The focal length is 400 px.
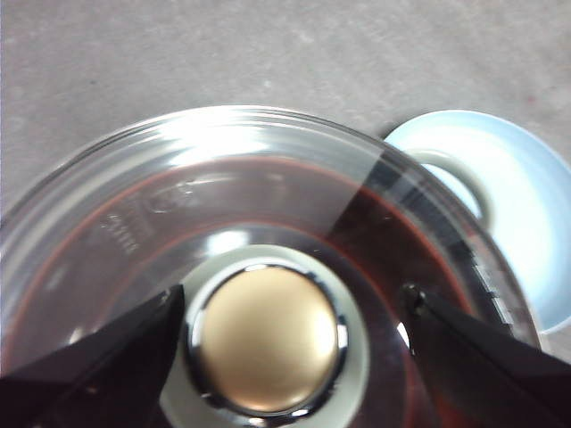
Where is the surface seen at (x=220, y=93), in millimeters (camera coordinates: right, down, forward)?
(-67, -114, 382)

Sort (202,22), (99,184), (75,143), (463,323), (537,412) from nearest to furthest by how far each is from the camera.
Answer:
(537,412) → (463,323) → (99,184) → (75,143) → (202,22)

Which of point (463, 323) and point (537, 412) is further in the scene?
point (463, 323)

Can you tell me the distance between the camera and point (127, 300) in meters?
0.21

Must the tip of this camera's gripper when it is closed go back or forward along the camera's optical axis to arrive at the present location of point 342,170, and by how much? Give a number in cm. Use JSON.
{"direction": "forward", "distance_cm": 8.4}

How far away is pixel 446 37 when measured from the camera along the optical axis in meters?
0.45

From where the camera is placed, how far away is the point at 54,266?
18.8 cm

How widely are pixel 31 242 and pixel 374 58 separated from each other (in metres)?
0.36

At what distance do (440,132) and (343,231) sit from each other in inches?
8.68

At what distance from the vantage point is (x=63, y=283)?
7.56 inches

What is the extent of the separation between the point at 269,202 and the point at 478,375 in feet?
0.50

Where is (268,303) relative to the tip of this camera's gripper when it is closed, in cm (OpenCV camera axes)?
(-0.7, -0.1, -1.7)

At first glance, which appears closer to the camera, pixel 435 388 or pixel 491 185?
pixel 435 388

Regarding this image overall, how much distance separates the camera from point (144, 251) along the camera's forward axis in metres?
0.21

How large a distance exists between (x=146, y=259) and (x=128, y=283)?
0.048 ft

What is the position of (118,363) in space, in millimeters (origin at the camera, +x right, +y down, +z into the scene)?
(-39, 33, 90)

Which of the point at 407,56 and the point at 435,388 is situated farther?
the point at 407,56

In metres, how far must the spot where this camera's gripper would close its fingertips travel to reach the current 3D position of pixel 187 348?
0.04

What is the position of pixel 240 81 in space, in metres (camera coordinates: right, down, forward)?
(-0.050, -0.128, 0.390)

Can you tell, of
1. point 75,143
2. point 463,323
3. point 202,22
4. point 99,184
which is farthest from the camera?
point 202,22

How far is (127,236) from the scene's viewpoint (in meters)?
0.21

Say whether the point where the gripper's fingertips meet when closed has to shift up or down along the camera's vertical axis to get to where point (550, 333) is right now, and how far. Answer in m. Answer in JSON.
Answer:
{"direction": "down", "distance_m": 0.069}

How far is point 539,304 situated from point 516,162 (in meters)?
0.14

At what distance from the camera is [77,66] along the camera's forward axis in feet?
1.23

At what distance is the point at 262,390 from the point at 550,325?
0.30 meters

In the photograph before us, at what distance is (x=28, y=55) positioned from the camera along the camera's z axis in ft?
1.22

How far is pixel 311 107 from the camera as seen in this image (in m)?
0.39
